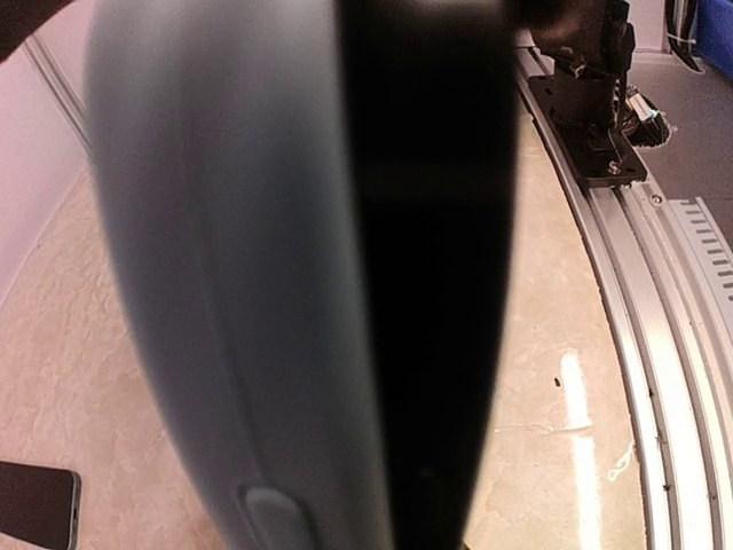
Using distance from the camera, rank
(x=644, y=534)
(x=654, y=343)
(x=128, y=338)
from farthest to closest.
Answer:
(x=128, y=338) → (x=654, y=343) → (x=644, y=534)

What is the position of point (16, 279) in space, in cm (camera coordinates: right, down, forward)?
(-52.0, 0.5, 44.1)

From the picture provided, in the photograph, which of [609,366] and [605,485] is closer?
[605,485]

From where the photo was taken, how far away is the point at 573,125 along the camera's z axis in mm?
338

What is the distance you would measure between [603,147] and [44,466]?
568 millimetres

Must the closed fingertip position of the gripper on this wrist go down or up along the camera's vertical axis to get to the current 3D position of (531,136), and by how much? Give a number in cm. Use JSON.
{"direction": "up", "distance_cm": 18.7}

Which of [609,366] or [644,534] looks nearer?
[644,534]

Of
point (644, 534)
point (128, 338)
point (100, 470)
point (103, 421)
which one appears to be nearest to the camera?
point (644, 534)

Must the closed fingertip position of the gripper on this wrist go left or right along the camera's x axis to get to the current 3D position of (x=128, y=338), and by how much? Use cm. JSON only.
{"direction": "left", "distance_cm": 21.4}

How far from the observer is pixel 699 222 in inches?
9.94

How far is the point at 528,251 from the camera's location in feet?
0.917

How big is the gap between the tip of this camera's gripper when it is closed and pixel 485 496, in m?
0.131

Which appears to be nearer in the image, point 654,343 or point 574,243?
point 654,343

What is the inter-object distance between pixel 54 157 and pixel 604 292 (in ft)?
2.663

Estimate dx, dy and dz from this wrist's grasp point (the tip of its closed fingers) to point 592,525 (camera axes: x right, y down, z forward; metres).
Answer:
(0.118, 0.081, 0.068)

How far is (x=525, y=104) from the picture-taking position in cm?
40.0

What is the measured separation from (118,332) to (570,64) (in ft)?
1.535

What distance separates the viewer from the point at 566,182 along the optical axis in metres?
0.313

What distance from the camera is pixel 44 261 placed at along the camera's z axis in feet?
1.450

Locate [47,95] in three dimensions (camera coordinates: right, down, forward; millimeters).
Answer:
(-572, -322, 512)

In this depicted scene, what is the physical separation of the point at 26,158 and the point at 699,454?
878 mm

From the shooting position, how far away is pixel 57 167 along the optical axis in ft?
1.826

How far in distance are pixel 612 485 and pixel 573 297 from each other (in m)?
0.126

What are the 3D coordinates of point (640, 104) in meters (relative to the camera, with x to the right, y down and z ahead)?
(0.301, -0.188, 0.347)

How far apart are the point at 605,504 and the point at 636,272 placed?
162 millimetres

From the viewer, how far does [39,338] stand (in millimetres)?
348

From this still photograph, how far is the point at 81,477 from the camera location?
0.779 feet
